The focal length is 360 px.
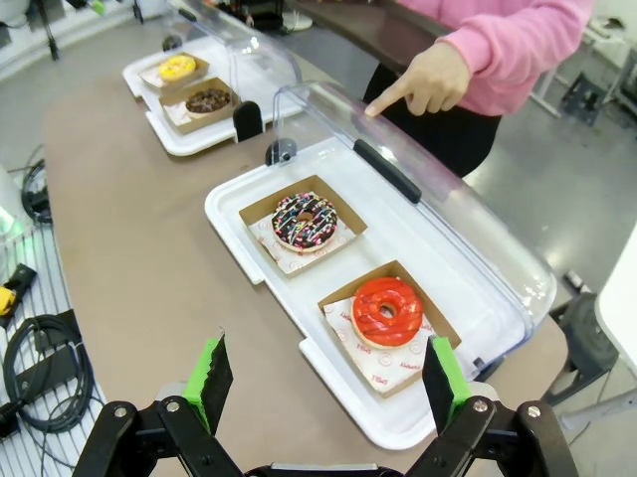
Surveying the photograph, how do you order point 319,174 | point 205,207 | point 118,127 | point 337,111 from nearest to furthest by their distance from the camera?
point 337,111 → point 205,207 → point 319,174 → point 118,127

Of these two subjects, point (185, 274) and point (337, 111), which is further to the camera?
point (185, 274)

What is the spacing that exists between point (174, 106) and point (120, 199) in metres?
0.26

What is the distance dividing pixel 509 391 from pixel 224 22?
77.8 cm

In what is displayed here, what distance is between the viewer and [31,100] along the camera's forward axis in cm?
220.6

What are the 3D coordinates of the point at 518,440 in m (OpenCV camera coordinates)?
(0.056, 0.055, 0.080)

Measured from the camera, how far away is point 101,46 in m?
2.72

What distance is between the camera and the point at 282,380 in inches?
16.48

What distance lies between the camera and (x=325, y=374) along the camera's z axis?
40.3 cm

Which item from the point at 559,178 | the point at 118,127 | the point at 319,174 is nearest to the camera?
the point at 319,174

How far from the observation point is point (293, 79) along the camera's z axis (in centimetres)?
63.8

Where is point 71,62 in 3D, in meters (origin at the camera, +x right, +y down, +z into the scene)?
(-2.400, -1.785, 2.563)

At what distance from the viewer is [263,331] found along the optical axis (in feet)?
1.48

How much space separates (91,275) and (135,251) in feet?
0.27

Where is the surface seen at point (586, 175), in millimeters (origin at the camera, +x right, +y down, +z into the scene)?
(2051, -543, 2185)

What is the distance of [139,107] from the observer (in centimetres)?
70.5

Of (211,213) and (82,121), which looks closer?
(211,213)

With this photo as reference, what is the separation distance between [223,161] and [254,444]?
46.4 centimetres

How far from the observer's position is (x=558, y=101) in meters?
2.74

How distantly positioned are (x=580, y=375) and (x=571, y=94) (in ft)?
9.25

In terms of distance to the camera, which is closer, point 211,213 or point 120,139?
point 211,213

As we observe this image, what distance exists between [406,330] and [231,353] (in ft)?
0.72

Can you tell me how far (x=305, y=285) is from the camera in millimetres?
486
